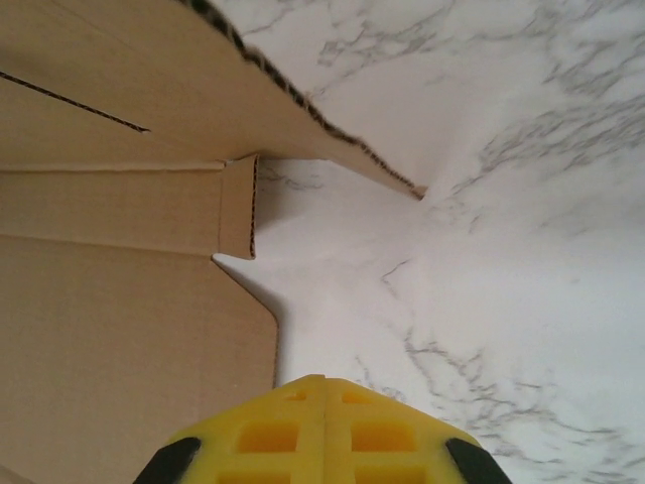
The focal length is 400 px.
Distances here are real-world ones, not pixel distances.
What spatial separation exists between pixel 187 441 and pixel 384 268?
0.391 ft

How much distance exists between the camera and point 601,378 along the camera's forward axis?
0.14m

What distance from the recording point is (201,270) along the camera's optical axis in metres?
0.21

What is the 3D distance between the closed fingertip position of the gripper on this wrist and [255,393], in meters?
0.11

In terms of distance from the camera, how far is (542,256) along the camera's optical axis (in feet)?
0.47

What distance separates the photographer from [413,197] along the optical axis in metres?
0.17

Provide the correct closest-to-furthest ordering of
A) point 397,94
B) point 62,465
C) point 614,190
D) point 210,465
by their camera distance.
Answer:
point 210,465 → point 614,190 → point 397,94 → point 62,465

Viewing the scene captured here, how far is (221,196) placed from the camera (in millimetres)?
202

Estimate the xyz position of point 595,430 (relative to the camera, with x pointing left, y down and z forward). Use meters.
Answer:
(-0.095, 0.064, 0.136)

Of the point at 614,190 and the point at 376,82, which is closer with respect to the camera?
the point at 614,190

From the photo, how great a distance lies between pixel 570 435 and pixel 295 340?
11.3 centimetres

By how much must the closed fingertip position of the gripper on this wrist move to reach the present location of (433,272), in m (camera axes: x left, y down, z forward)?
(-0.045, -0.025, 0.068)

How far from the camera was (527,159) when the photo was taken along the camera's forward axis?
14.8cm

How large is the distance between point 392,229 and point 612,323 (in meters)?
0.09

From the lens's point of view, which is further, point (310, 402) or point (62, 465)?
point (62, 465)

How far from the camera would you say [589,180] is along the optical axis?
139 millimetres

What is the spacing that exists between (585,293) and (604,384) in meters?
0.03

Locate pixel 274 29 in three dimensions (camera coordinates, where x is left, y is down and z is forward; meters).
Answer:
(0.024, -0.108, 0.197)

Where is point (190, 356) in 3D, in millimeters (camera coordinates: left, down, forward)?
(70, 59, 209)

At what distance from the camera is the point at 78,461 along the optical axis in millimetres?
241

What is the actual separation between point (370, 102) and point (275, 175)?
0.184ft

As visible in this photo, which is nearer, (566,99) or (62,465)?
(566,99)

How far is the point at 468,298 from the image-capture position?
0.509 feet

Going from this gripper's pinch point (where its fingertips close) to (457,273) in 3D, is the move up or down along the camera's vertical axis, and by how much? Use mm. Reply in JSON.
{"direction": "up", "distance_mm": 25}

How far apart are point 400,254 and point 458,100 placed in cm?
6.6

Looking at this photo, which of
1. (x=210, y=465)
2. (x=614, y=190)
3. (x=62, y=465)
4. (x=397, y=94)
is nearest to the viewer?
(x=210, y=465)

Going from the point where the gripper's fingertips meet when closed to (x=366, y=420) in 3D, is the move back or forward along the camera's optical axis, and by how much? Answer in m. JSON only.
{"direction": "back", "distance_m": 0.023}
